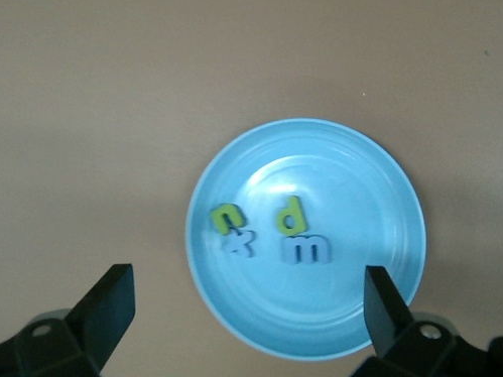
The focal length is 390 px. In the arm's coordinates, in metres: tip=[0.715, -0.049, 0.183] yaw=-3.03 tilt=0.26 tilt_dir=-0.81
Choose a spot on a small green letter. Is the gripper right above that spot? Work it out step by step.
Small green letter: at (291, 228)
Where the gripper would land: (294, 234)
Error right in the image ≈ -0.002 m
Error up in the image ≈ 0.005 m
Image right, in the arm's axes = (cos(yaw), sin(yaw)) = (cos(-3.03), sin(-3.03)) = (-0.994, -0.111)
Image up, in the arm's axes = (-sin(yaw), cos(yaw)) = (0.111, -0.994)
Move = error right * image right + error up * image up = -0.002 * (-0.994, -0.111) + 0.005 * (0.111, -0.994) = (0.003, -0.005) m
Goal = tip + move = (0.715, -0.049) + (0.003, -0.005) = (0.718, -0.054) m
Distance to move = sqrt(0.003^2 + (-0.005)^2) = 0.006 m
Lined up (within 0.02 m)? 0.006 < 0.02, so yes
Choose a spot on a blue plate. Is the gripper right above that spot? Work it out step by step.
Blue plate: at (282, 283)
Where the gripper would land: (294, 234)
Error right in the image ≈ -0.012 m
Error up in the image ≈ -0.043 m
Image right, in the arm's axes = (cos(yaw), sin(yaw)) = (cos(-3.03), sin(-3.03)) = (-0.994, -0.111)
Image up, in the arm's axes = (-sin(yaw), cos(yaw)) = (0.111, -0.994)
Move = error right * image right + error up * image up = -0.012 * (-0.994, -0.111) + (-0.043) * (0.111, -0.994) = (0.007, 0.044) m
Goal = tip + move = (0.715, -0.049) + (0.007, 0.044) = (0.722, -0.005) m
Distance to move = sqrt(0.007^2 + 0.044^2) = 0.045 m
Lined up (within 0.02 m)? 0.045 >= 0.02, so no
